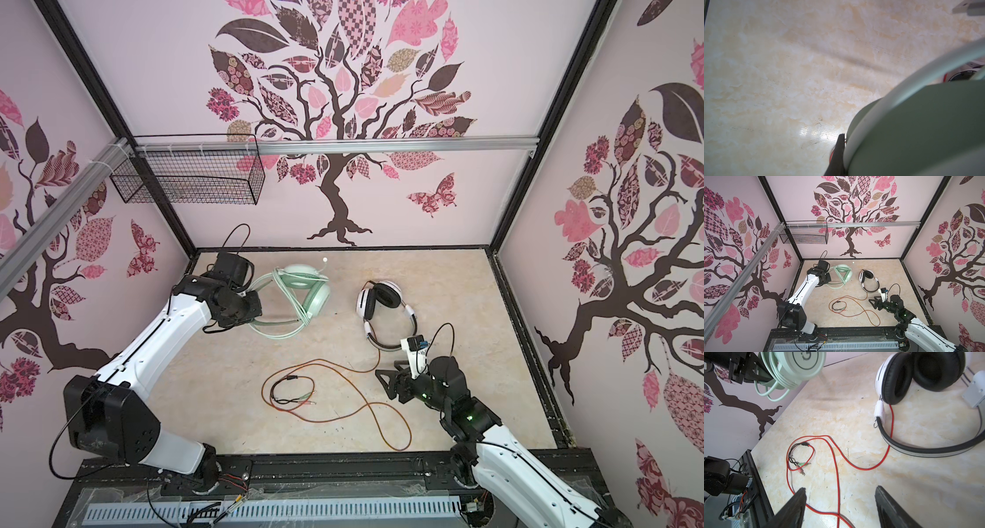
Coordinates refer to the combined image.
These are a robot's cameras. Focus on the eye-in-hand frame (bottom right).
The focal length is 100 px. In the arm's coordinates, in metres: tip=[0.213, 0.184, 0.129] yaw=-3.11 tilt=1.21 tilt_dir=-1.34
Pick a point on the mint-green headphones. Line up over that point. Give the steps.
Mint-green headphones: pixel (801, 361)
Where the gripper would land: (870, 505)
Offset right in the picture: about -0.047 m
Offset up in the picture: about 0.214 m
Picture right, in the arm's axes = (cos(yaw), sin(yaw)) = (cos(-3.11), sin(-3.11)) = (-1.000, -0.032)
Picture up, in the arm's axes = (-sin(yaw), cos(yaw)) = (0.032, -1.000)
Move = offset right * picture right + offset up * picture up = -0.047 * (-1.000, -0.032) + 0.214 * (0.032, -1.000) = (0.054, -0.212) m
Target = tip + move = (0.213, 0.184) + (0.054, -0.212) = (0.267, -0.028) m
Length of the move = sqrt(0.054^2 + (-0.212)^2) = 0.219 m
Already lined up (within 0.02 m)? 0.219 >= 0.02, so no
